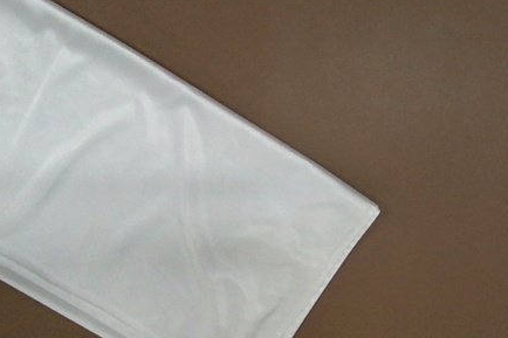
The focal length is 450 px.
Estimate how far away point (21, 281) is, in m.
0.608
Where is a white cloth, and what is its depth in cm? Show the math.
Pixel: (86, 177)
Edges: (19, 289), (153, 64)
Size in pixels = sqrt((153 - 19)^2 + (289 - 64)^2) = 262 px
Physical size ≈ 35.5 cm
Depth = focal length * physical size / size in pixels = 450 * 35.5 / 262 = 61.0 cm
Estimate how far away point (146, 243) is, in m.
0.600
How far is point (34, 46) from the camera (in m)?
0.567
